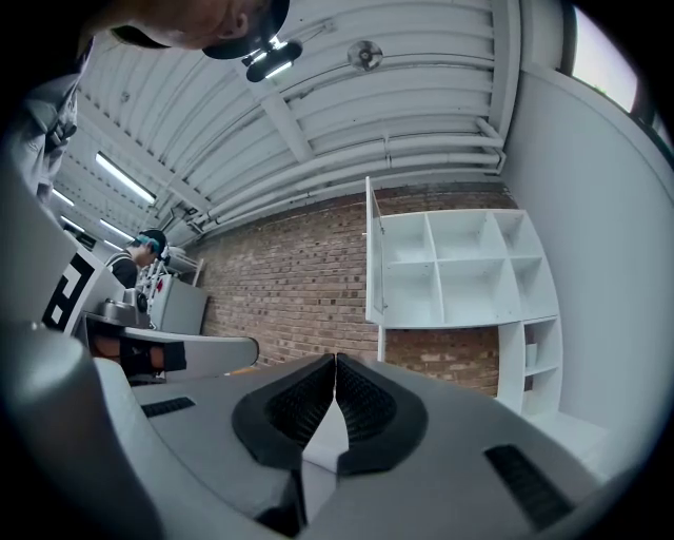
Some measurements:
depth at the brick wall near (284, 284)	1.40m
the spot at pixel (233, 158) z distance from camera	1.45m
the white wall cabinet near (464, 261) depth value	0.70m
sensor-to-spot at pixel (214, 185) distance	1.78m
